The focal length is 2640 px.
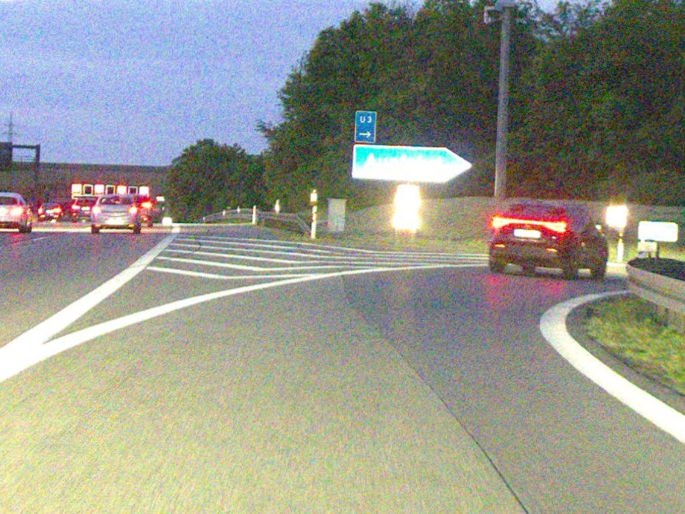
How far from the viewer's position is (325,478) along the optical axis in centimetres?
1350

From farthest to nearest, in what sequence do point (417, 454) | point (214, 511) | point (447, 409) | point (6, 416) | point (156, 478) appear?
point (447, 409) → point (6, 416) → point (417, 454) → point (156, 478) → point (214, 511)

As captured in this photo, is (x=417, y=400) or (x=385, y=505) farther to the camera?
(x=417, y=400)

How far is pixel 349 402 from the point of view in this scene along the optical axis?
714 inches

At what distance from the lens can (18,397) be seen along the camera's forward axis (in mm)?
18190

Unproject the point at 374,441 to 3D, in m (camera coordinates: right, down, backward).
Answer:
(0.19, 1.07, -15.54)

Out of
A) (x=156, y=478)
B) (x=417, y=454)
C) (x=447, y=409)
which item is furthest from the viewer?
(x=447, y=409)

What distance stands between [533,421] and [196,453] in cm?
315

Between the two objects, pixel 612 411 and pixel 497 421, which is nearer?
pixel 497 421

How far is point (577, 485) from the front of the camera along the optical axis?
13545mm

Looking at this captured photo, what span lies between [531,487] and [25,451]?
2950 mm

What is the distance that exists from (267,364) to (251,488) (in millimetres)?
9130

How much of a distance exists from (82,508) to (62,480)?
3.83 feet

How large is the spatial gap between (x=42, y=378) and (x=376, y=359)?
3902 millimetres

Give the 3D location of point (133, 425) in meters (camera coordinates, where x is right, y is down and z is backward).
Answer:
(-1.29, 1.03, -16.33)

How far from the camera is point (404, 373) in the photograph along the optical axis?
70.0ft

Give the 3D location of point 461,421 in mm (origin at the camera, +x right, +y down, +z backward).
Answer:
(761, 1039, -16873)

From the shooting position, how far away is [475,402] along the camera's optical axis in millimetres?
18396

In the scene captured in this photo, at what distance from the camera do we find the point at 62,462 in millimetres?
14032

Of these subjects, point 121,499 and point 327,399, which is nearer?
point 121,499

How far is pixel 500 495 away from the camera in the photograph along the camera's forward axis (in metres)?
13.0

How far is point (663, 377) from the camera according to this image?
21754mm

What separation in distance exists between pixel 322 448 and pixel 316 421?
181 cm
